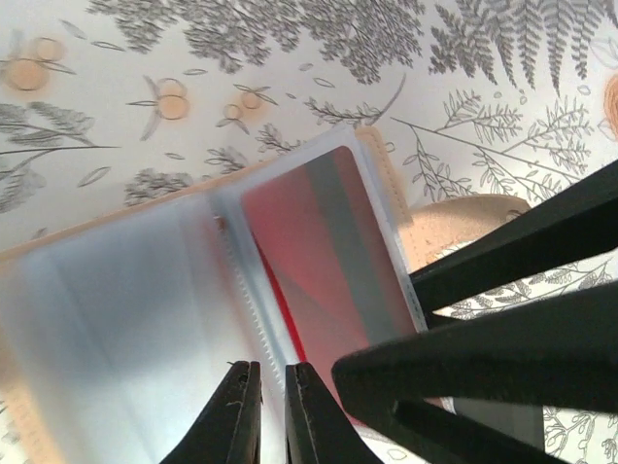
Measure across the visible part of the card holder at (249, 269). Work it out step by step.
True size: about 16.3 cm
Edges: (8, 406), (422, 254)
Apparent size = sqrt((422 - 8)^2 + (406 - 254)^2) = 441 px
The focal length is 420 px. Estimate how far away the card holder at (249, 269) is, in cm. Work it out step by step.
Depth = focal length * true size / apparent size = 420 * 16.3 / 441 = 15.5 cm
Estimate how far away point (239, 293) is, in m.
0.15
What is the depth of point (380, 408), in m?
0.10
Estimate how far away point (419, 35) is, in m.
0.19
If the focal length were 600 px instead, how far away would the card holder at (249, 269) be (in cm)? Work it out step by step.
Depth = focal length * true size / apparent size = 600 * 16.3 / 441 = 22.2 cm
